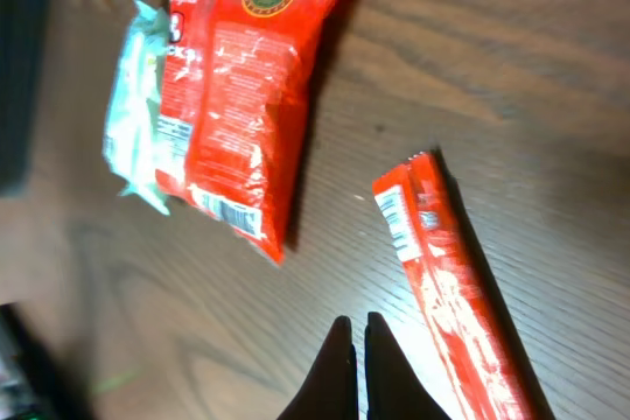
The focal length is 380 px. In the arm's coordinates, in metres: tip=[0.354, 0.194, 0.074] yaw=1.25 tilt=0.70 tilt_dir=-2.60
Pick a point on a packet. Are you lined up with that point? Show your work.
Packet: pixel (137, 97)
Where the gripper would land if lowered straight down: (444, 293)
Offset right in the image ≈ -0.194 m
Offset up in the image ≈ 0.105 m
Image right, in the arm's axes = (cos(yaw), sin(yaw)) = (cos(1.25), sin(1.25)) = (0.315, 0.949)
Image up, in the arm's axes = (-sin(yaw), cos(yaw)) = (-0.949, 0.315)
Move = offset right × image right + offset up × image up = -0.194 × (0.315, 0.949) + 0.105 × (-0.949, 0.315) = (-0.161, -0.151) m
Target = tip + move = (0.354, 0.194) + (-0.161, -0.151) = (0.193, 0.043) m
Length of the move = √((-0.161)² + (-0.151)²) = 0.221 m
Lined up (within 0.02 m)? 0.221 ≥ 0.02, so no
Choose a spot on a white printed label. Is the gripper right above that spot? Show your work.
White printed label: pixel (391, 202)
Where the gripper would land if lowered straight down: (444, 293)
Offset right in the image ≈ -0.025 m
Offset up in the image ≈ 0.038 m
Image right, in the arm's axes = (cos(yaw), sin(yaw)) = (cos(1.25), sin(1.25)) = (0.315, 0.949)
Image up, in the arm's axes = (-sin(yaw), cos(yaw)) = (-0.949, 0.315)
Move = offset right × image right + offset up × image up = -0.025 × (0.315, 0.949) + 0.038 × (-0.949, 0.315) = (-0.044, -0.012) m
Target = tip + move = (0.354, 0.194) + (-0.044, -0.012) = (0.310, 0.182) m
Length of the move = √((-0.044)² + (-0.012)²) = 0.046 m
Lined up (within 0.02 m)? 0.046 ≥ 0.02, so no
